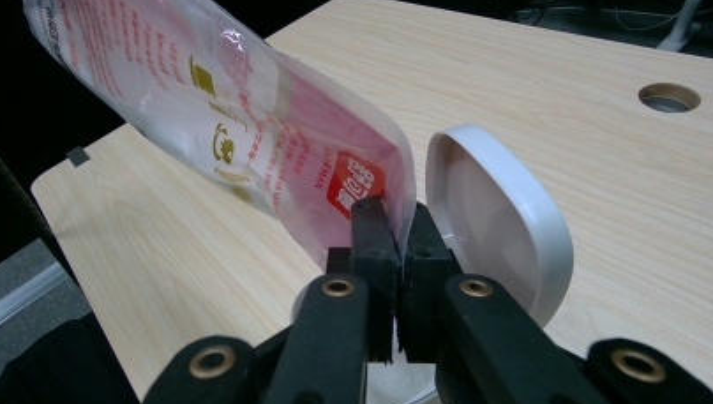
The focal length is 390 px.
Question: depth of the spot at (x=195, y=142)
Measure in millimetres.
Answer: ~163 millimetres.

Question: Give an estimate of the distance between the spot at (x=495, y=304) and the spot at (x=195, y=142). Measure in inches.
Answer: ~5.6 inches.

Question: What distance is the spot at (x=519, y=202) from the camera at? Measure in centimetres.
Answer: ~11.4 centimetres.

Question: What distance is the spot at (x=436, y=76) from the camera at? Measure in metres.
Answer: ~0.476 metres.

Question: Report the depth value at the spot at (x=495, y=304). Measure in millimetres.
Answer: ~66 millimetres.

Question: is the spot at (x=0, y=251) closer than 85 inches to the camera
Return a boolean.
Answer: True

